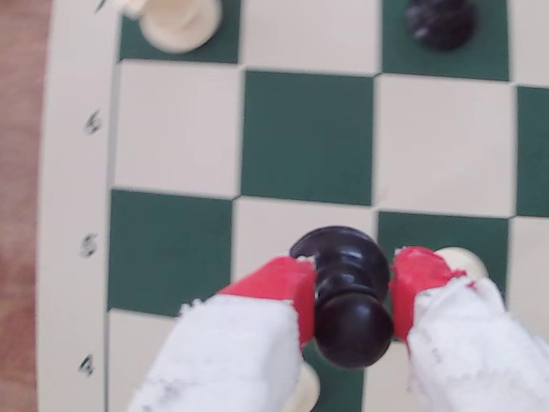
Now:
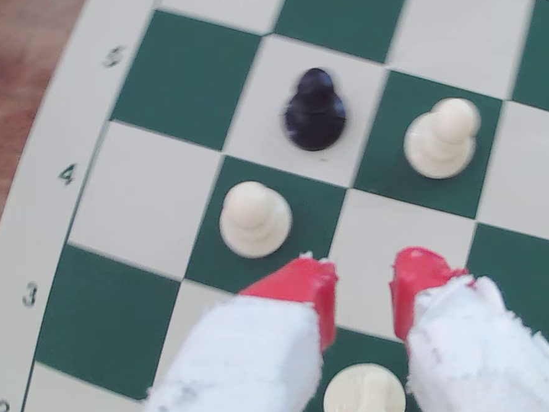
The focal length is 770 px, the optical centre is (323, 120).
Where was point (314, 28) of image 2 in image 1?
[284, 180]
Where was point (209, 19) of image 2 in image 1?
[171, 191]
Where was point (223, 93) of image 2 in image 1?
[206, 271]
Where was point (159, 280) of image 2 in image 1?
out of view
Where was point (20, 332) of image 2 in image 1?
out of view
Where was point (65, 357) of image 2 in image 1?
out of view
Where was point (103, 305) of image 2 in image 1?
out of view
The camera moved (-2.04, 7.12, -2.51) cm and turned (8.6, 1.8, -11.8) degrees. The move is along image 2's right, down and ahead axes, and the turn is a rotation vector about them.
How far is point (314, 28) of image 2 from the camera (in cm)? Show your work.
Match in image 1: (284, 180)
Lens distortion: small
Corrected for the turn = (284, 180) rotated by (-8.6, -1.8, 11.8) degrees = (235, 286)
Shift in y = 286 - 28 = 258 px
Pixels from centre = 286 - 120 = 166 px
Depth = (focal length × move down - pixels from centre × move ahead) / shift = (770 × 7.12 - 166 × (-2.51)) / 258 = (5482.4 - (-416.66)) / 258 = 5899.06 / 258 = 22.9 cm
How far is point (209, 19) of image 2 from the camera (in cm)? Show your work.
Match in image 1: (171, 191)
Lens distortion: small
Corrected for the turn = (171, 191) rotated by (-8.6, -1.8, 11.8) degrees = (118, 274)
Shift in y = 274 - 19 = 255 px
Pixels from centre = 274 - 120 = 154 px
Depth = (focal length × move down - pixels from centre × move ahead) / shift = (770 × 7.12 - 154 × (-2.51)) / 255 = (5482.4 - (-386.54)) / 255 = 5868.94 / 255 = 23.0 cm
